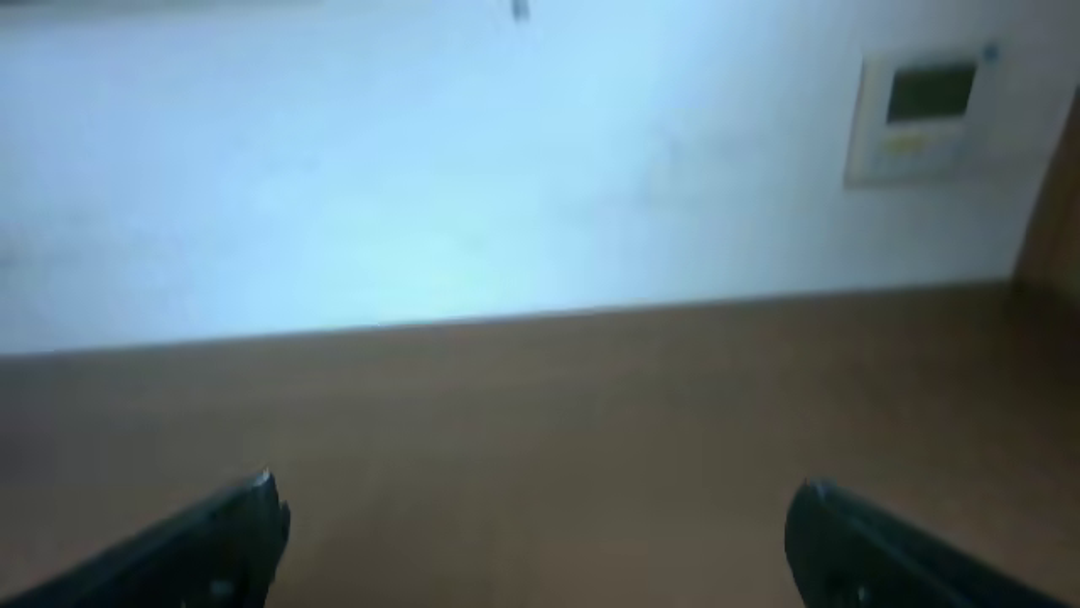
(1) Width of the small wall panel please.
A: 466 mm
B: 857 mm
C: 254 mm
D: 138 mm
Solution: D
